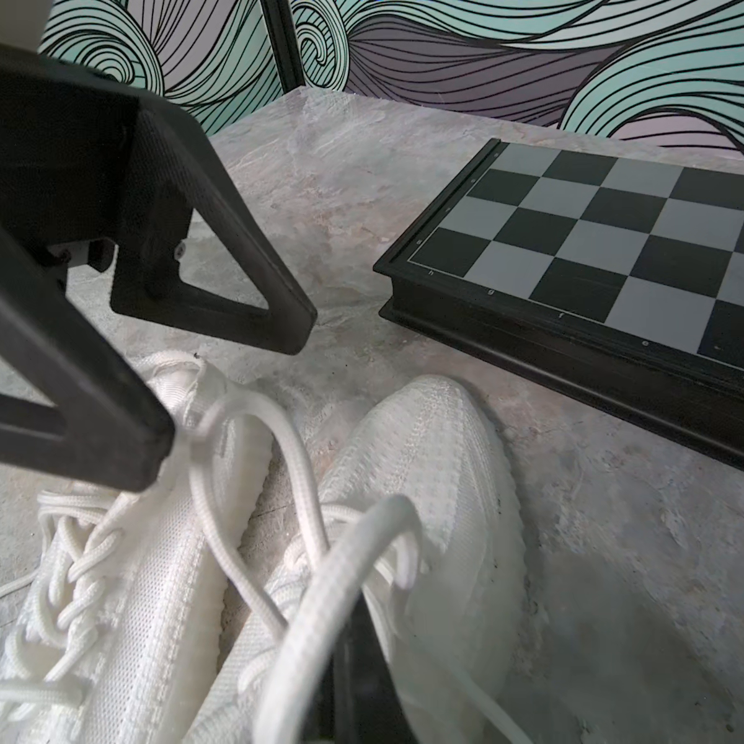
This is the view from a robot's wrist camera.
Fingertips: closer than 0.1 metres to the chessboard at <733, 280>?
No.

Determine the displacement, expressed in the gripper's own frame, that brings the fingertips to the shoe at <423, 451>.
0.042 metres right, 0.023 metres down and 0.085 metres forward.

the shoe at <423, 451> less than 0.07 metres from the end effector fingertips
No.

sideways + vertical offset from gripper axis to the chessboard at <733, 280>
0.189 metres right and 0.035 metres up.

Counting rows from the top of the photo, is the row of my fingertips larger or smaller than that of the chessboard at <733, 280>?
Larger.

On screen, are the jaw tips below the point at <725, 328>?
Yes.

